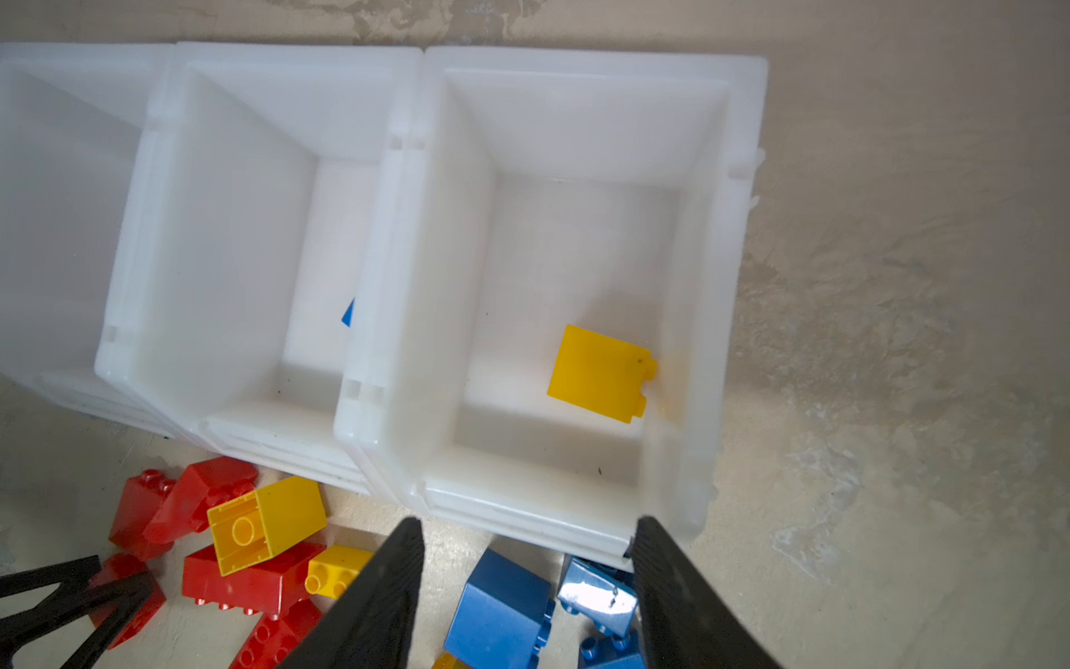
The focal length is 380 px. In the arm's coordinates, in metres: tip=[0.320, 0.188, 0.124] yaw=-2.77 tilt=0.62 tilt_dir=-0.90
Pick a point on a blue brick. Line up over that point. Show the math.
Blue brick: at (499, 630)
Where the gripper would land: (567, 456)
Gap right in the picture: about -0.030 m
Gap up in the picture: about -0.068 m
Picture right, in the arm's axes = (cos(yaw), sin(yaw)) = (cos(-2.77), sin(-2.77)) = (-0.932, -0.363)
Picture up, in the arm's axes = (-sin(yaw), cos(yaw)) = (0.363, -0.932)
Move = gap right * picture right + gap up * picture up = -0.030 * (-0.932, -0.363) + (-0.068) * (0.363, -0.932) = (0.003, 0.074) m
Goal = tip + move = (0.320, 0.188) + (0.003, 0.074) = (0.323, 0.262) m
Length of the move = sqrt(0.003^2 + 0.074^2) = 0.074 m
Lined up before the move (within 0.02 m)? 0.074 >= 0.02, so no
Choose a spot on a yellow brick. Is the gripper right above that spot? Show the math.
Yellow brick: at (340, 563)
Where the gripper would land: (567, 456)
Gap right in the picture: about -0.125 m
Gap up in the picture: about -0.056 m
Picture right, in the arm's axes = (cos(yaw), sin(yaw)) = (cos(-2.77), sin(-2.77)) = (-0.932, -0.363)
Picture up, in the arm's axes = (-sin(yaw), cos(yaw)) = (0.363, -0.932)
Move = gap right * picture right + gap up * picture up = -0.125 * (-0.932, -0.363) + (-0.056) * (0.363, -0.932) = (0.096, 0.098) m
Goal = tip + move = (0.320, 0.188) + (0.096, 0.098) = (0.416, 0.286) m
Length of the move = sqrt(0.096^2 + 0.098^2) = 0.137 m
Lined up (within 0.02 m)? 0.137 >= 0.02, so no
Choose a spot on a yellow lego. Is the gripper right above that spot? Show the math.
Yellow lego: at (603, 368)
Where the gripper would land: (567, 456)
Gap right in the picture: about 0.020 m
Gap up in the picture: about 0.043 m
Picture right, in the arm's axes = (cos(yaw), sin(yaw)) = (cos(-2.77), sin(-2.77)) = (-0.932, -0.363)
Picture up, in the arm's axes = (-sin(yaw), cos(yaw)) = (0.363, -0.932)
Move = gap right * picture right + gap up * picture up = 0.020 * (-0.932, -0.363) + 0.043 * (0.363, -0.932) = (-0.003, -0.047) m
Goal = tip + move = (0.320, 0.188) + (-0.003, -0.047) = (0.317, 0.141) m
Length of the move = sqrt((-0.003)^2 + (-0.047)^2) = 0.047 m
Lined up (within 0.02 m)? 0.047 >= 0.02, so no
